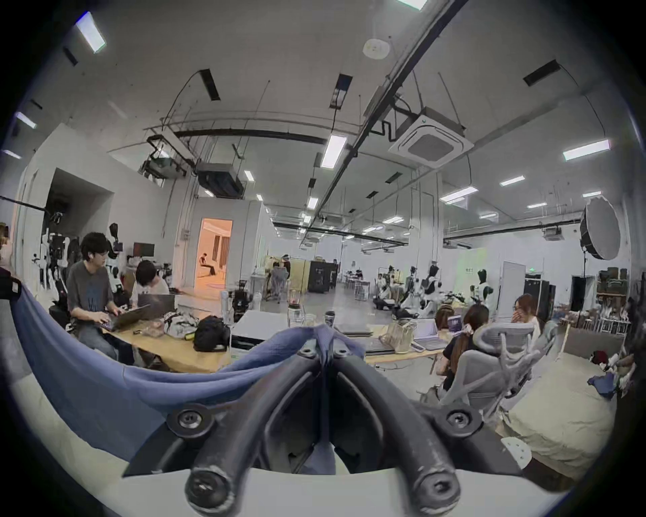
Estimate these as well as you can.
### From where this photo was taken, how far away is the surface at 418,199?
5.94 m

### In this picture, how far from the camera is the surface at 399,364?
2.37 m

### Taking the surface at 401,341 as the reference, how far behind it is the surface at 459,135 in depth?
0.66 m

